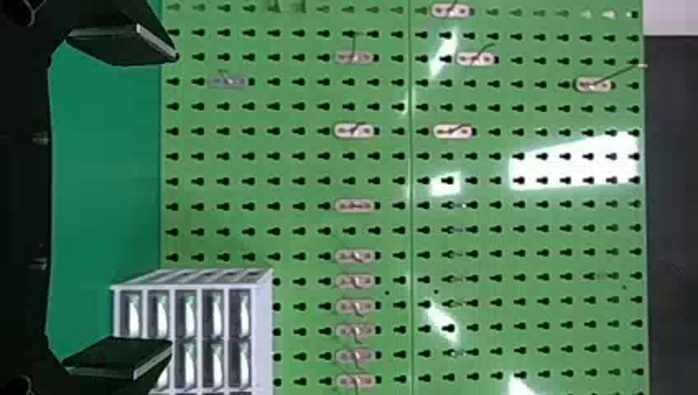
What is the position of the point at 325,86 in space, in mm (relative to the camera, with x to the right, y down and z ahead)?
(-46, -228, 711)

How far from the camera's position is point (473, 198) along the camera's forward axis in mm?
720

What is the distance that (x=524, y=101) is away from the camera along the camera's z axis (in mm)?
729

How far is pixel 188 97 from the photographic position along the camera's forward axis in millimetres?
700

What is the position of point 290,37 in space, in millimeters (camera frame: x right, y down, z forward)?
(-116, -328, 712)

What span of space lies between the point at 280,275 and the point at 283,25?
1.643ft

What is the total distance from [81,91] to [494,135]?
0.71m

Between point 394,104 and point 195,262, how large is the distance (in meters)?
0.51

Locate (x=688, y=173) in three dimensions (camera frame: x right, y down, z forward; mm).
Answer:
(778, -60, 805)

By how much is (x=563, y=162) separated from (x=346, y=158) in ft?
1.47

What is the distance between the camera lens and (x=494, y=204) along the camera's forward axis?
2.445 feet

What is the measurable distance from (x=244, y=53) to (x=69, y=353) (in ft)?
1.89

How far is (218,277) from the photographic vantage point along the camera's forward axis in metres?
0.61

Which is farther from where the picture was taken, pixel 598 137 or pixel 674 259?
pixel 674 259

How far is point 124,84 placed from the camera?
1.909ft

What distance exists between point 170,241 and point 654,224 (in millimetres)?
1053

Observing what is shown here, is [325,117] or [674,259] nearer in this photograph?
[325,117]

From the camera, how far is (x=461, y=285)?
717 millimetres

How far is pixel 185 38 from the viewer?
702mm

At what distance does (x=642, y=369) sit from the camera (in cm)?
73.2

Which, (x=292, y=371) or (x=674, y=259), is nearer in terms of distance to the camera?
(x=292, y=371)
